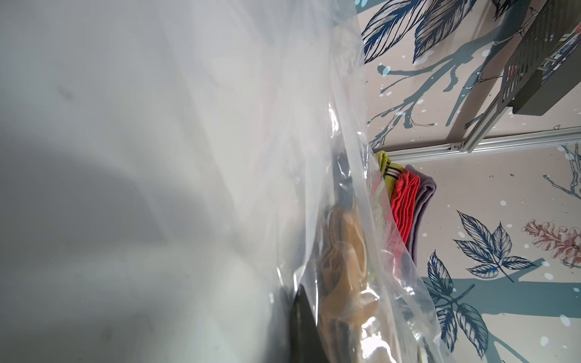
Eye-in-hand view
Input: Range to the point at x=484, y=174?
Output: It's about 72.0 centimeters away.
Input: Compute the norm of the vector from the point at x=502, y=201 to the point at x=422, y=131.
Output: Roughly 32.8 centimeters in a straight line.
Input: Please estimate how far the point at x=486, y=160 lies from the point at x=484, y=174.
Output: Around 5.0 centimeters, point to point.
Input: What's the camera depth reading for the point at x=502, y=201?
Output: Close to 67.8 centimeters.
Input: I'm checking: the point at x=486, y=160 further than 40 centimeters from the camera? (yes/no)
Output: yes
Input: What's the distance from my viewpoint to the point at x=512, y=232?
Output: Roughly 64.4 centimeters.
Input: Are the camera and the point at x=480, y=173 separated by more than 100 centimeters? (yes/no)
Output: no
